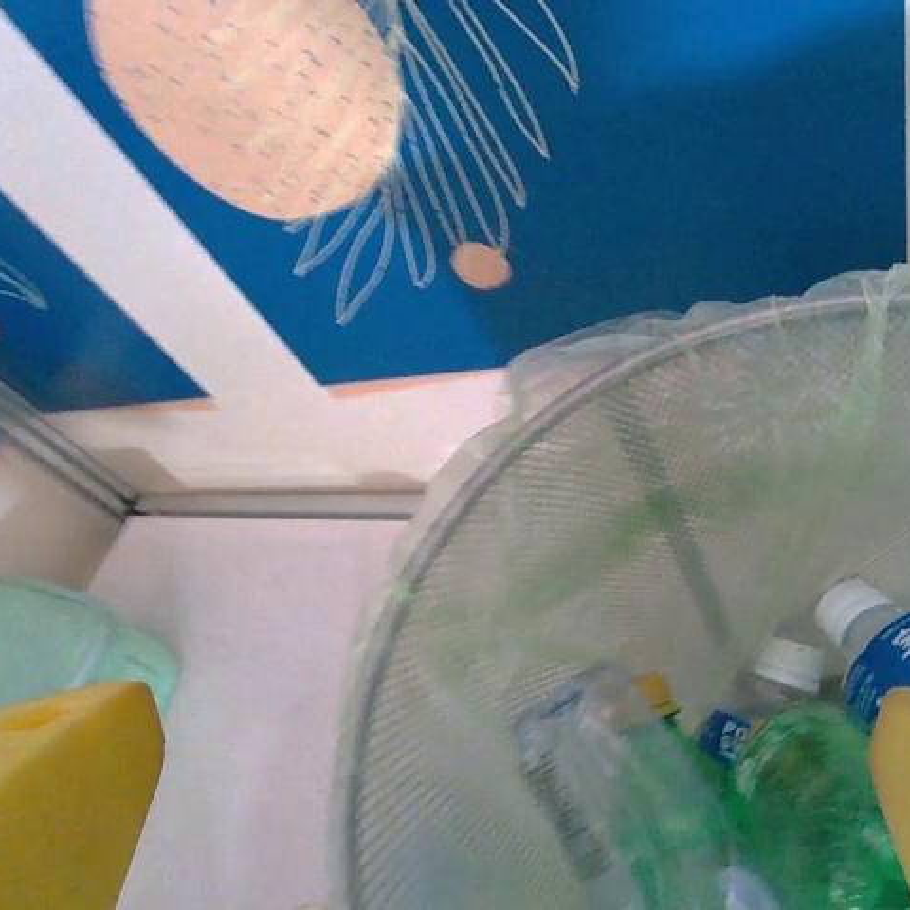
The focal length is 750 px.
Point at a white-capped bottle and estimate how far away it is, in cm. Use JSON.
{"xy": [782, 677], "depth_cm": 35.4}
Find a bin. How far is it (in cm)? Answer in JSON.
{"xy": [903, 427], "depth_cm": 25.1}
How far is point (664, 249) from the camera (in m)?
0.400
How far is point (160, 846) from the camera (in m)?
0.545
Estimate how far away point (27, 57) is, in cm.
40.4
